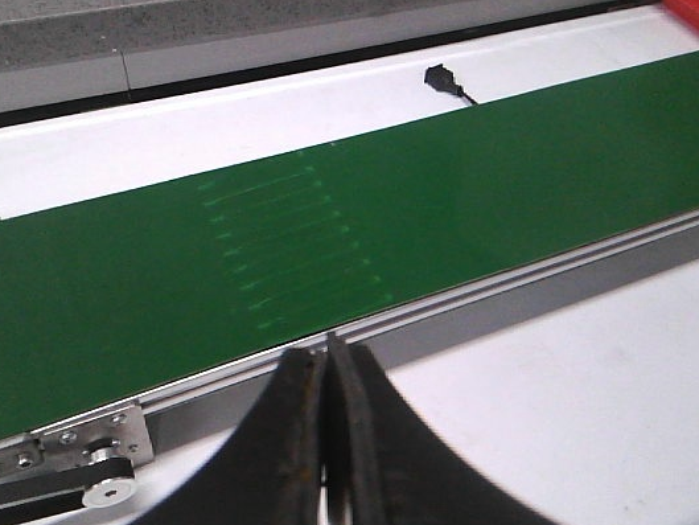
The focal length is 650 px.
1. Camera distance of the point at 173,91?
59.7cm.
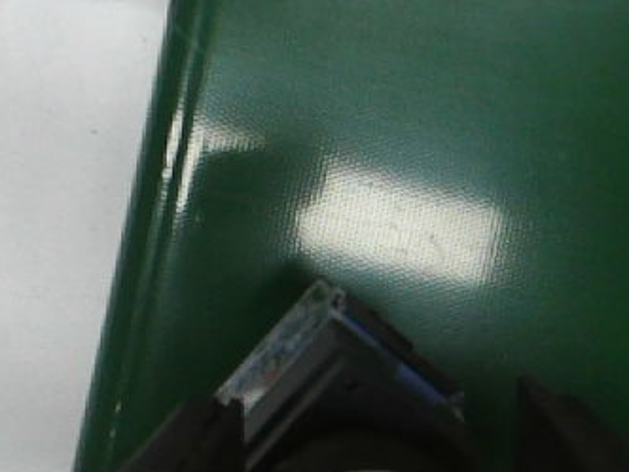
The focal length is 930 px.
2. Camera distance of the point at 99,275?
26.1cm.
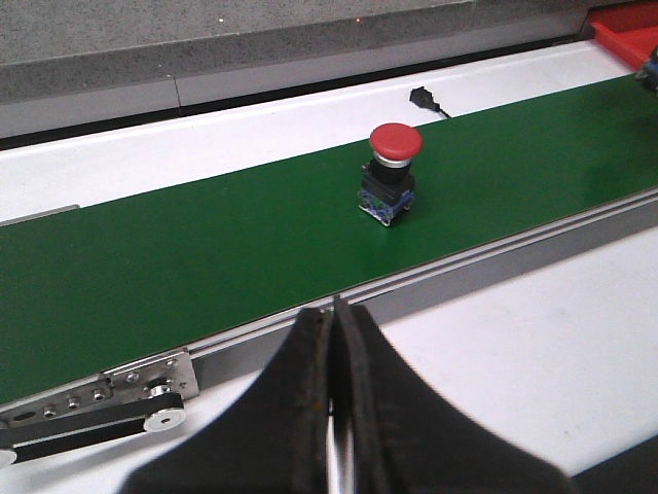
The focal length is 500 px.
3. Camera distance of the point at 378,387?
8.1cm.
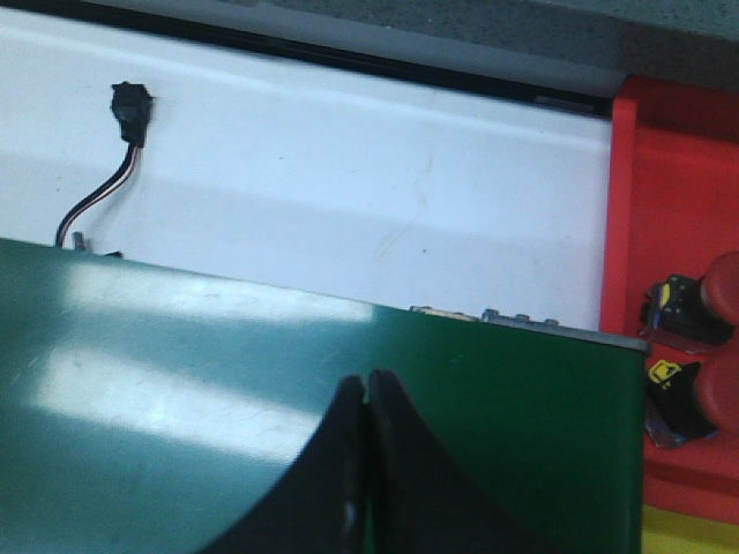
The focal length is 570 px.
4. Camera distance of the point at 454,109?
37.7cm.
